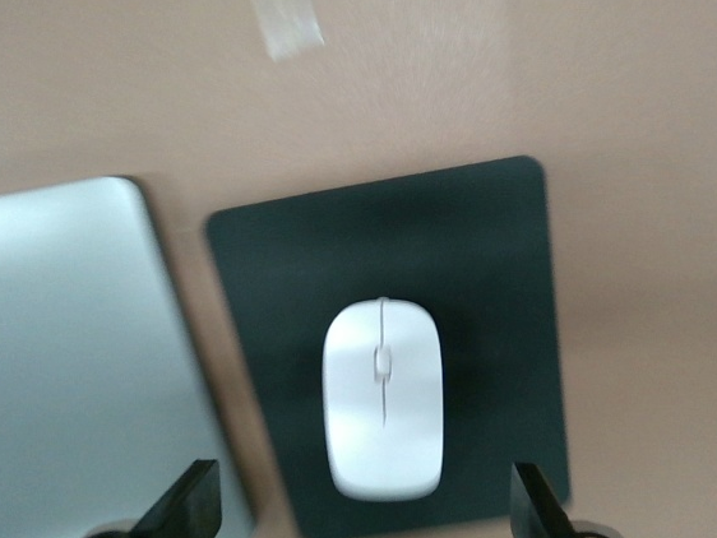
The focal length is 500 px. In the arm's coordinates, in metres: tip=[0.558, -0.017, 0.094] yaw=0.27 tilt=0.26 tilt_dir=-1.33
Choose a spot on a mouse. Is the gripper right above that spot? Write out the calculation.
Mouse: at (382, 344)
Going straight down, the gripper lands at: (378, 353)
Error right in the image ≈ 0.001 m
Error up in the image ≈ 0.004 m
Image right, in the arm's axes = (cos(yaw), sin(yaw)) = (cos(0.27), sin(0.27)) = (0.964, 0.267)
Image up, in the arm's axes = (-sin(yaw), cos(yaw)) = (-0.267, 0.964)
Move = error right × image right + error up × image up = 0.001 × (0.964, 0.267) + 0.004 × (-0.267, 0.964) = (0.000, 0.004) m
Target = tip + move = (0.558, -0.017) + (0.000, 0.004) = (0.558, -0.013) m
Length of the move = √(0.000² + 0.004²) = 0.004 m
Lined up (within 0.02 m)? 0.004 < 0.02, so yes
